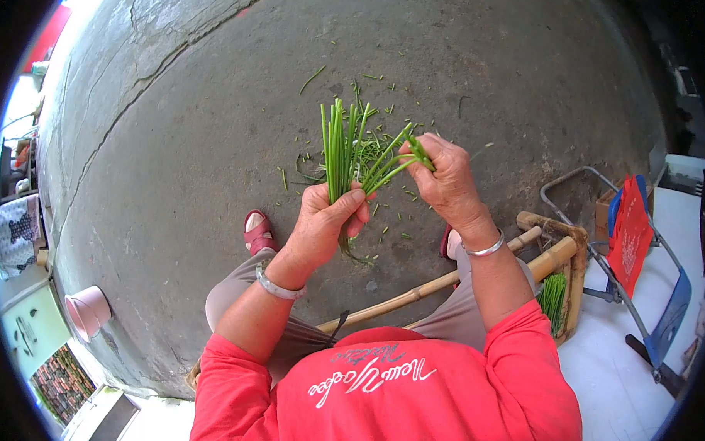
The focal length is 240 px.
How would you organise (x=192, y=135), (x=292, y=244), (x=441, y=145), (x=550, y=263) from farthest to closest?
(x=192, y=135), (x=550, y=263), (x=292, y=244), (x=441, y=145)

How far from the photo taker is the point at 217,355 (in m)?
0.236

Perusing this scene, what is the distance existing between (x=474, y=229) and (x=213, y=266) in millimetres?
855

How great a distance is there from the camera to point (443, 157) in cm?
23.4

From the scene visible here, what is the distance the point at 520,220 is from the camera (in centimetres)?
70.8

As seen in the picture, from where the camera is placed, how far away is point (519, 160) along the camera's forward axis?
69.9 centimetres

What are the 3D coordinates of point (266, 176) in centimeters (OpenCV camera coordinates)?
(-27.1, -14.0, 71.4)

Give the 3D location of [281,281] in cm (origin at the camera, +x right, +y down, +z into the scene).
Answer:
(-8.5, 7.3, 27.2)

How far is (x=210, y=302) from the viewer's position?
0.333 meters

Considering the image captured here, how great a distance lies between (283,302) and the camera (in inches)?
11.02

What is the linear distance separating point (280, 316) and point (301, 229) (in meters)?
0.120

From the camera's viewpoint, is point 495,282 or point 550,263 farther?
point 550,263

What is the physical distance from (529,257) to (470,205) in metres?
0.786

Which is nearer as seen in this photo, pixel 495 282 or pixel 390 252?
pixel 495 282

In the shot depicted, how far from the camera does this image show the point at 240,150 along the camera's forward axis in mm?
694

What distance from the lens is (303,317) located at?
79.7 cm

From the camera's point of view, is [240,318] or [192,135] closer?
[240,318]

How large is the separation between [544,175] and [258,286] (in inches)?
39.60

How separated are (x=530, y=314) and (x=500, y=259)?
0.094m

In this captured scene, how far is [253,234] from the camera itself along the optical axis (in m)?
0.702

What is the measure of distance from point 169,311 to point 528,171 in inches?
65.02

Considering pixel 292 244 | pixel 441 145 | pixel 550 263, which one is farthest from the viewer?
pixel 550 263

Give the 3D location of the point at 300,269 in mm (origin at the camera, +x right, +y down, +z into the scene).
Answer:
(-63, 58, 278)
